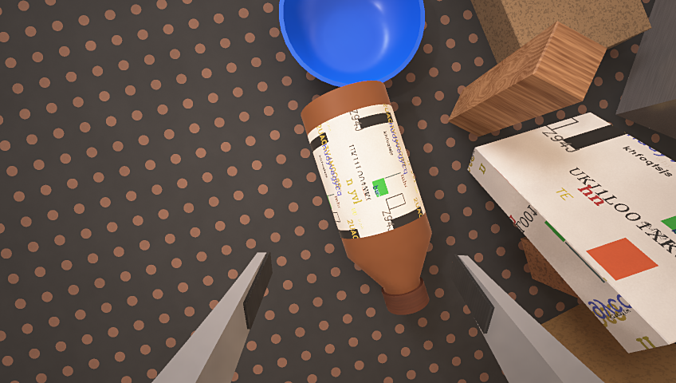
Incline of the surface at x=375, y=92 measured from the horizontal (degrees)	34 deg
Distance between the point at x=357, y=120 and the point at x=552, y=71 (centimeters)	10 cm
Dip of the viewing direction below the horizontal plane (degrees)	87 deg
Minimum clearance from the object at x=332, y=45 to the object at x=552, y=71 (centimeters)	5 cm
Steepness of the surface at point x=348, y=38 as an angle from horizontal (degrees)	0 deg
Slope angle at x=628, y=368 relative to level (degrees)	90 deg
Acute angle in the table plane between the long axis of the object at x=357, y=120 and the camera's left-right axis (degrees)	72 deg
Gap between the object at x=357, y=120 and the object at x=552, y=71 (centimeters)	5 cm
